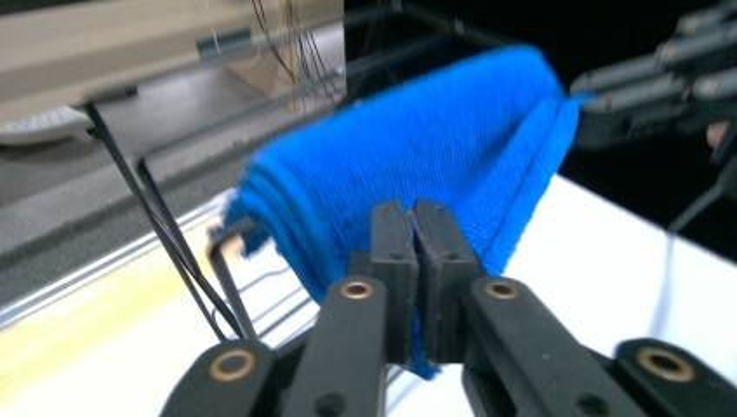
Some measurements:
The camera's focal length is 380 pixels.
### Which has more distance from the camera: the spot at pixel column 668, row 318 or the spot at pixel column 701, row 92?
My answer is the spot at pixel column 668, row 318.

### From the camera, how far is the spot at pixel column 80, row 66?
42.4 inches or so.

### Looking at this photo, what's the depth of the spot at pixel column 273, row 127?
The depth is 64.1 inches.

